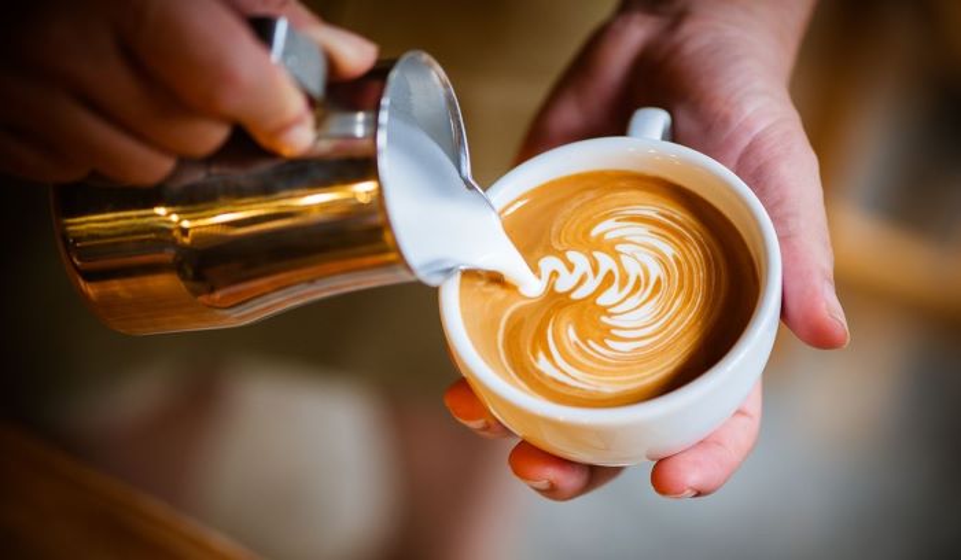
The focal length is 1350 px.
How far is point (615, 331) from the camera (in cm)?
43.2
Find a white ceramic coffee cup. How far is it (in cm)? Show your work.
Pixel: (674, 405)
Edges: (589, 463), (666, 111)
Size in pixels = sqrt((666 - 589)^2 + (463 - 111)^2) = 360 px
Actual size ≈ 10.9 cm
Depth = focal length * actual size / size in pixels = 1350 * 10.9 / 360 = 40.9 cm
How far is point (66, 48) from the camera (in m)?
0.362
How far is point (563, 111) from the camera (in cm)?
55.5
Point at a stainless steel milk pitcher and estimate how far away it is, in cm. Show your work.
Pixel: (258, 210)
Edges: (85, 297), (456, 107)
Size in pixels = sqrt((456 - 85)^2 + (297 - 107)^2) = 417 px
Actual size ≈ 11.8 cm
Depth = focal length * actual size / size in pixels = 1350 * 11.8 / 417 = 38.2 cm
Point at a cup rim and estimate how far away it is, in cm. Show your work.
Pixel: (676, 394)
Edges: (464, 361), (772, 227)
Size in pixels = sqrt((772 - 464)^2 + (361 - 227)^2) = 336 px
Actual size ≈ 10.1 cm
Depth = focal length * actual size / size in pixels = 1350 * 10.1 / 336 = 40.6 cm
